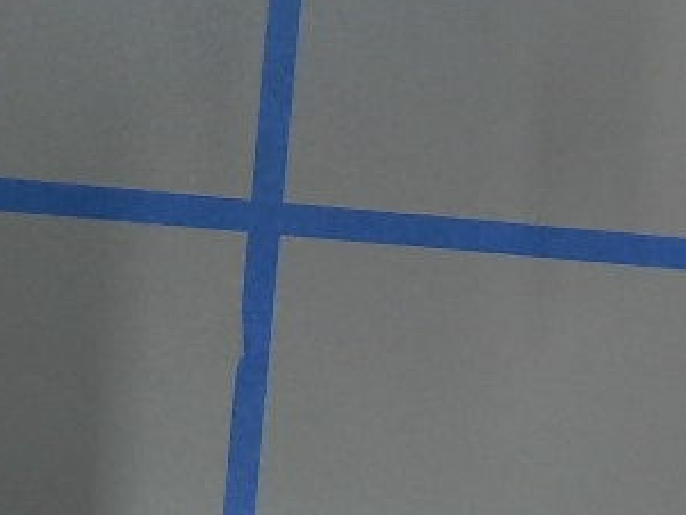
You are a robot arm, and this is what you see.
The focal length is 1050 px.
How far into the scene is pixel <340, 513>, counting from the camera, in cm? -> 32.3
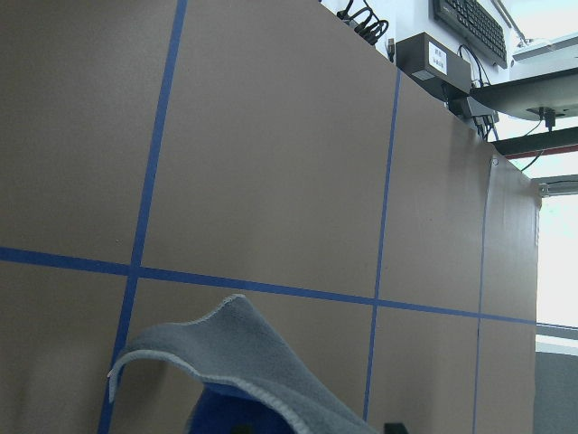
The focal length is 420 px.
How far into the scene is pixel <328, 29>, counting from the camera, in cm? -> 59.7
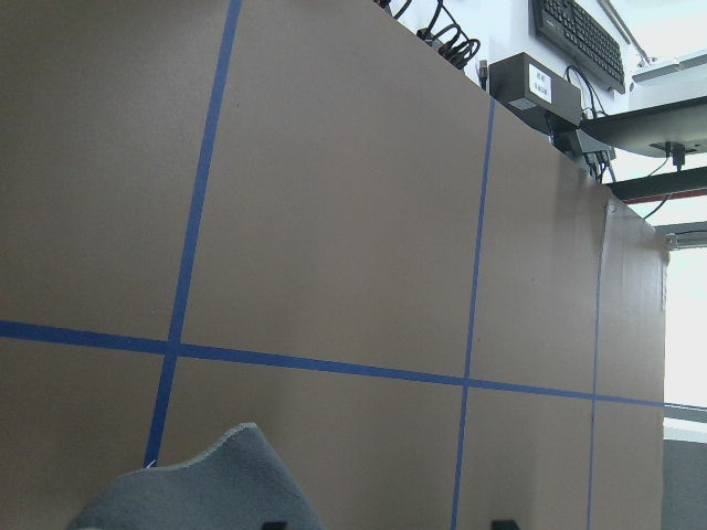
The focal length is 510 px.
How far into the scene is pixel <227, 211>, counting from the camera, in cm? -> 43.1
